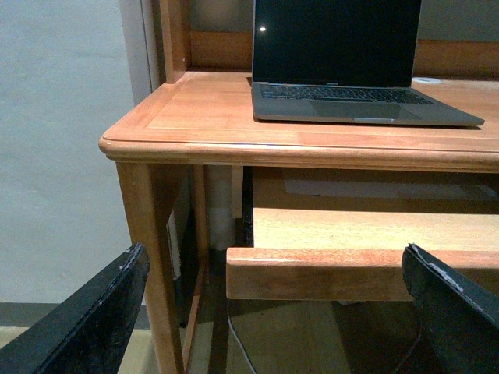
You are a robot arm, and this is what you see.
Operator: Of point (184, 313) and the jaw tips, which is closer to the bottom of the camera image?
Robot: Point (184, 313) is nearer the bottom of the camera image than the jaw tips.
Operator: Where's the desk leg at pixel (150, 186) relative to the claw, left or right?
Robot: The answer is left.
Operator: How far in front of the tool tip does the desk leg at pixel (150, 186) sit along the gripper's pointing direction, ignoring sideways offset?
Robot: Something like 9.8 in.
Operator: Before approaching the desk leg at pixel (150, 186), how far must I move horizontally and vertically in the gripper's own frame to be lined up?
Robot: It's 5.0 in left and 4.4 in down in the gripper's frame.
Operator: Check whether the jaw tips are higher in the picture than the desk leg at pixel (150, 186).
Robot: No.
